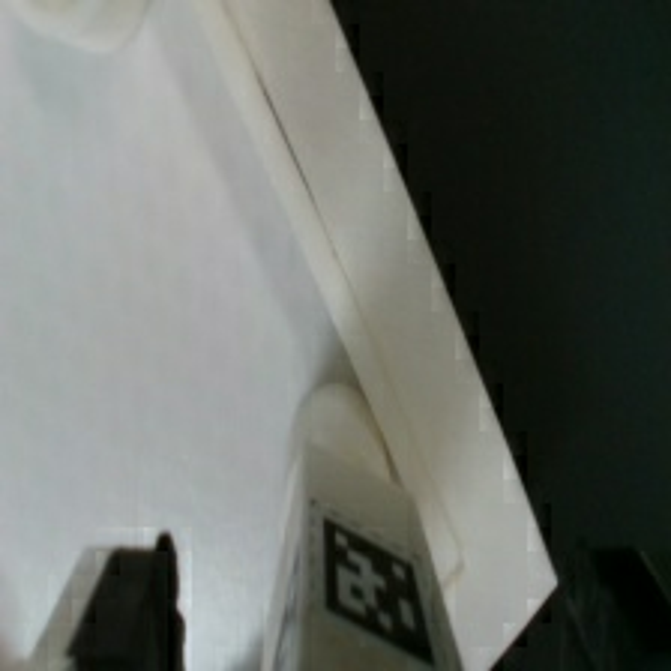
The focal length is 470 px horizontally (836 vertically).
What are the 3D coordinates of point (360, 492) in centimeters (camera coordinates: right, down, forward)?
(0.5, 2.2, 11.2)

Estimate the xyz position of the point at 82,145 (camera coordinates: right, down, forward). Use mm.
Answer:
(-78, -31, 143)

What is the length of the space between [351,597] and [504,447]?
0.211 ft

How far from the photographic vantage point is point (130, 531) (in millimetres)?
159

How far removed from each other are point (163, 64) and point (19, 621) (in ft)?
0.39

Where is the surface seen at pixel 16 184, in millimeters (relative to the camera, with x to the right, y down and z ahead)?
(-98, -25, 144)

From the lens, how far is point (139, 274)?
0.15 m

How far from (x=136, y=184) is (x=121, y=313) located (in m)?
0.02

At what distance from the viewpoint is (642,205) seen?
0.15 m

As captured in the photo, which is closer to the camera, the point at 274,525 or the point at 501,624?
the point at 501,624

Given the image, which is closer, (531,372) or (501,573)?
(501,573)

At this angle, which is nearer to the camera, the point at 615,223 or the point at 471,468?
the point at 471,468

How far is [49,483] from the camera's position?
0.512 feet

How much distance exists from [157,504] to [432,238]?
0.10 m

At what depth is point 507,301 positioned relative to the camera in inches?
6.12

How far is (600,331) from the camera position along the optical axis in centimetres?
15.8

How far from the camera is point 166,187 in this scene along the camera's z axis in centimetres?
14.5

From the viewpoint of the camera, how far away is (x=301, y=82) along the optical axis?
0.12 meters

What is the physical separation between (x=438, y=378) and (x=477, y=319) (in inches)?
1.36

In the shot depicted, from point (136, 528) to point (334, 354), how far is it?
74mm

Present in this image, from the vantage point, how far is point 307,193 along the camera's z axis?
120 millimetres
